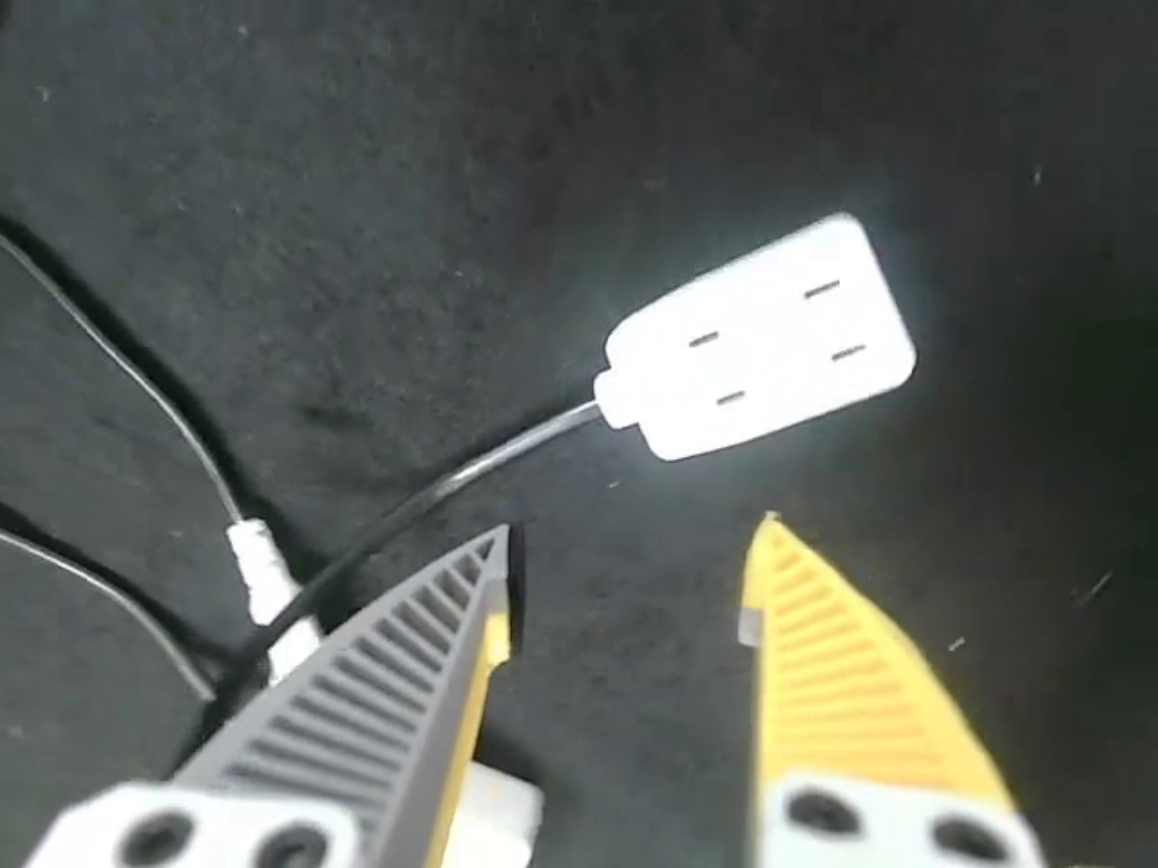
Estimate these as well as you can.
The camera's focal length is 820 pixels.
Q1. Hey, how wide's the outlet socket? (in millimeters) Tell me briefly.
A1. That'd be about 31 millimeters.

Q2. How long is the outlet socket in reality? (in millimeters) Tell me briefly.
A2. About 56 millimeters, I think.

